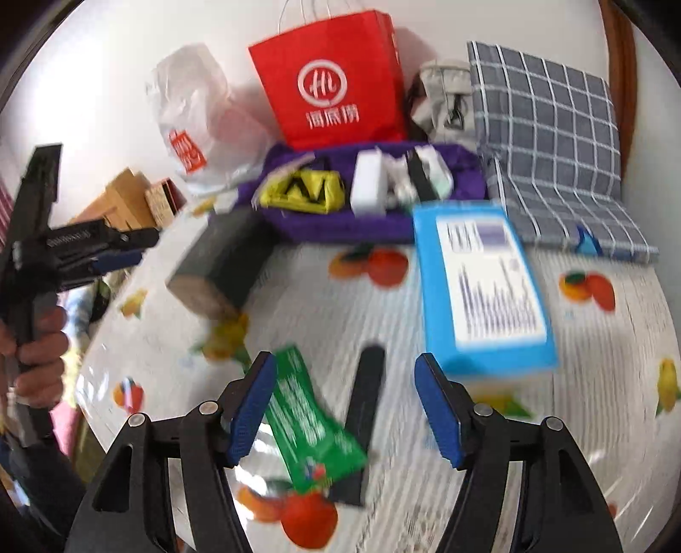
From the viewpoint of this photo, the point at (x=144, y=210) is 75.7 centimeters away.
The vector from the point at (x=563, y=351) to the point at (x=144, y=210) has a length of 118.5 centimeters.
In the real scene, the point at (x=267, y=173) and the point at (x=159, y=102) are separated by 27.4 centimeters, point to point.
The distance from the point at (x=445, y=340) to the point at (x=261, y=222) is 24.0 centimeters.
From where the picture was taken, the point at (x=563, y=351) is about 16.4 centimeters away.
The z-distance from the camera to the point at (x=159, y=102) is 29.3 centimeters.
